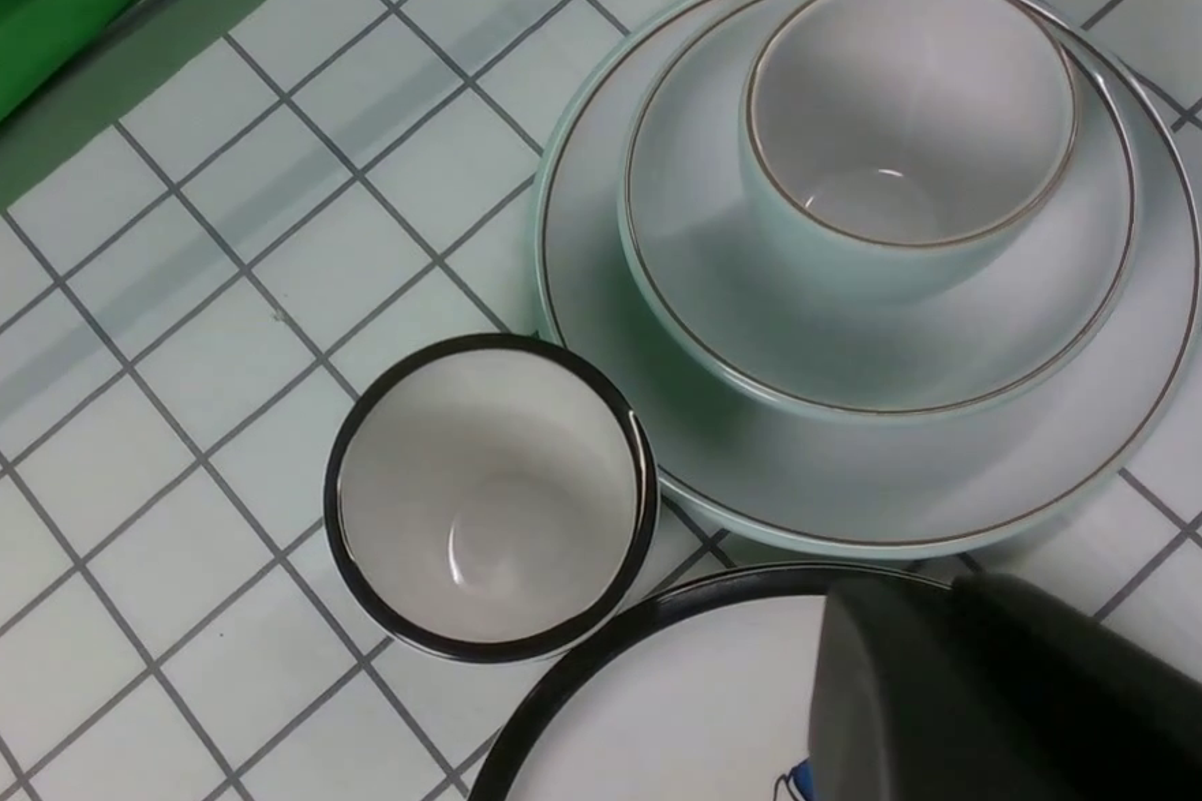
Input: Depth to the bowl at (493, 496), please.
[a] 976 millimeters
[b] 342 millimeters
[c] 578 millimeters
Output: b
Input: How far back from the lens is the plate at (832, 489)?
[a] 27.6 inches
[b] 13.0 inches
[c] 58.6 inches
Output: b
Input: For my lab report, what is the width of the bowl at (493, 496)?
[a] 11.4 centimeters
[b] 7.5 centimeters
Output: b
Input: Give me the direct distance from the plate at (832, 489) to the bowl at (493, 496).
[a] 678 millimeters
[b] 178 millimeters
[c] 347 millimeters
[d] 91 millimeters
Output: d
